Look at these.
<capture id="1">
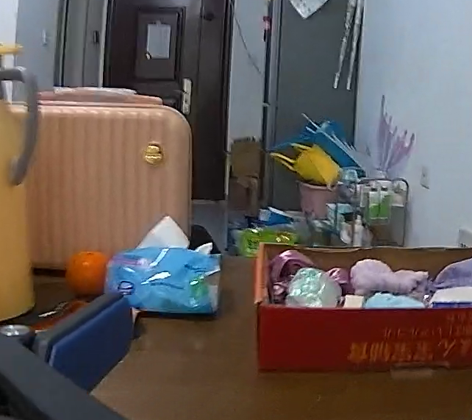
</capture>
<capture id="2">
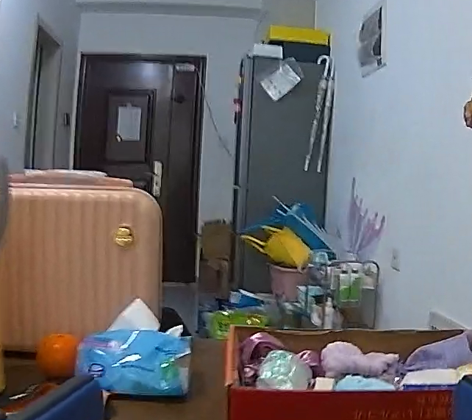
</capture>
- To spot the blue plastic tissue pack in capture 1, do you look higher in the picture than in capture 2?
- Yes
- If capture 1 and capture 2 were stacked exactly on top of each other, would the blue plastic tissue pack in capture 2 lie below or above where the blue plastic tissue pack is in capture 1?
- Below
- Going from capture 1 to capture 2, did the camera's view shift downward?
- No
